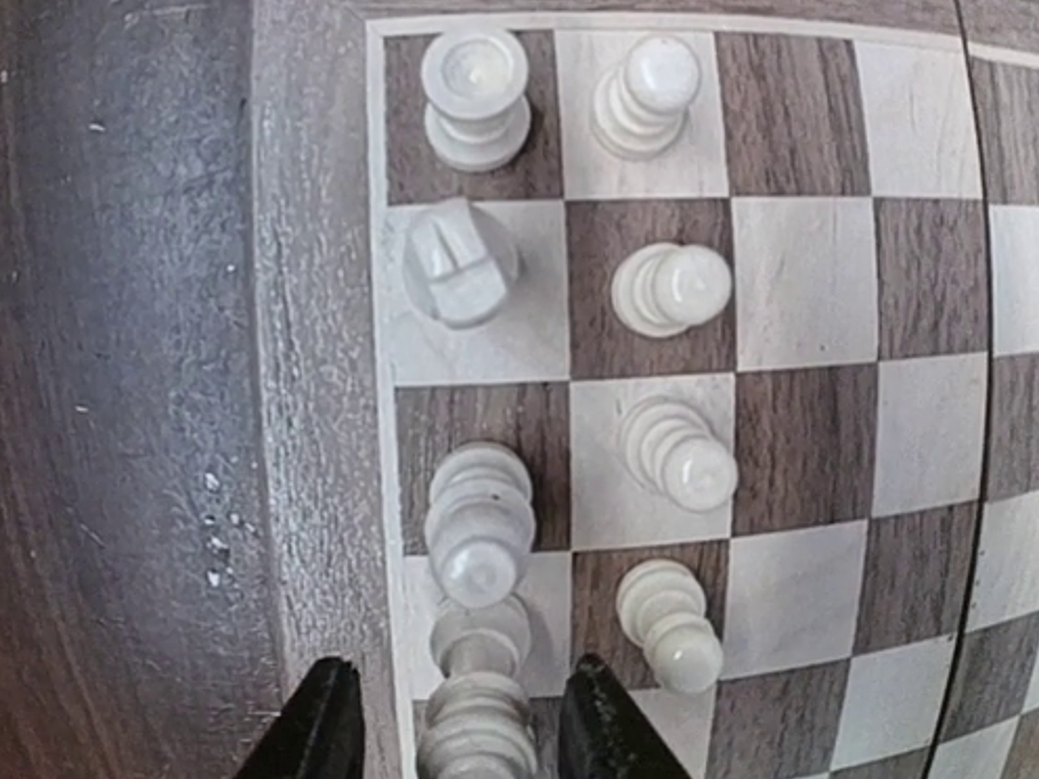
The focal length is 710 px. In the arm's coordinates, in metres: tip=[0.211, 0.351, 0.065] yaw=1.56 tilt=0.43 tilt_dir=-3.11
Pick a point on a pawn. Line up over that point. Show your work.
Pawn: pixel (644, 97)
Spot straight below the gripper: (460, 687)
Offset right in the image ≈ 0.026 m
Offset up in the image ≈ 0.082 m
Image right, in the arm's axes = (cos(yaw), sin(yaw)) = (cos(1.56), sin(1.56)) = (0.011, 1.000)
Image up, in the arm's axes = (-sin(yaw), cos(yaw)) = (-1.000, 0.011)
Move = offset right × image right + offset up × image up = 0.026 × (0.011, 1.000) + 0.082 × (-1.000, 0.011) = (-0.082, 0.027) m
Target = tip + move = (0.211, 0.351) + (-0.082, 0.027) = (0.129, 0.378) m
Length of the move = √((-0.082)² + 0.027²) = 0.086 m
Lined up before the move (within 0.02 m)? 0.086 ≥ 0.02, so no
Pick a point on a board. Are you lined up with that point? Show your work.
Board: pixel (891, 317)
Spot straight below the gripper: (460, 687)
Offset right in the image ≈ 0.080 m
Offset up in the image ≈ 0.051 m
Image right, in the arm's axes = (cos(yaw), sin(yaw)) = (cos(1.56), sin(1.56)) = (0.011, 1.000)
Image up, in the arm's axes = (-sin(yaw), cos(yaw)) = (-1.000, 0.011)
Move = offset right × image right + offset up × image up = 0.080 × (0.011, 1.000) + 0.051 × (-1.000, 0.011) = (-0.050, 0.081) m
Target = tip + move = (0.211, 0.351) + (-0.050, 0.081) = (0.161, 0.432) m
Length of the move = √((-0.050)² + 0.081²) = 0.095 m
Lined up (within 0.02 m)? 0.095 ≥ 0.02, so no
